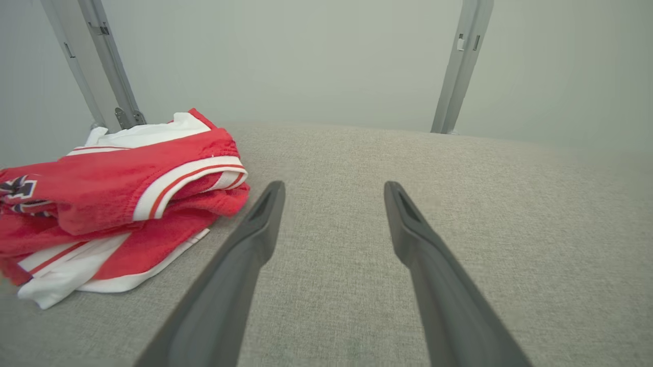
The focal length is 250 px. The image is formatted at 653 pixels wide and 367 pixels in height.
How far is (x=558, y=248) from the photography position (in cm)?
21.6

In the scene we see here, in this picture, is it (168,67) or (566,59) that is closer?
(566,59)

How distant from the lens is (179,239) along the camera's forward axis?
20.4cm

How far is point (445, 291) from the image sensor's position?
0.205ft

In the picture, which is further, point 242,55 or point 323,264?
point 242,55

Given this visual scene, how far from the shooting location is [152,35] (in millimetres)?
689

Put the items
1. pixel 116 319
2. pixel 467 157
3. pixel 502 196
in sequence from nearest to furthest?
pixel 116 319, pixel 502 196, pixel 467 157

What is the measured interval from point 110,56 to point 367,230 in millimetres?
954

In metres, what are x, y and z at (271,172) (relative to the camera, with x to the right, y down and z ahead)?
(-0.068, -0.004, 0.311)

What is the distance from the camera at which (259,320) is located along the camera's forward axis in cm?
17.2

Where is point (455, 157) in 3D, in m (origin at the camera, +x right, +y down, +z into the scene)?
(0.183, -0.025, 0.349)

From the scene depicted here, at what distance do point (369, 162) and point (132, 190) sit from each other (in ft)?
0.829

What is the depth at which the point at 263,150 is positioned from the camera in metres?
0.360

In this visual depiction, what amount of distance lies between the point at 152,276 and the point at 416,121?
710 millimetres

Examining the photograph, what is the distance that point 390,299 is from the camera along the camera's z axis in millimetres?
184

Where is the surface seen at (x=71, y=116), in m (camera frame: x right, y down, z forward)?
(-0.691, -0.158, 0.643)

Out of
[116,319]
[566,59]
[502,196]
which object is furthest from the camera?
[566,59]

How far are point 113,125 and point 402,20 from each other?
3.117ft

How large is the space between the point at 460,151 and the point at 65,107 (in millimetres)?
941

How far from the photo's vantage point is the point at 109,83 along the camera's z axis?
77.9 cm

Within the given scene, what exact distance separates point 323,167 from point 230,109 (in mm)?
590

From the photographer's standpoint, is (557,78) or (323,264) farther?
(557,78)

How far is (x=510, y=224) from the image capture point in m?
0.240
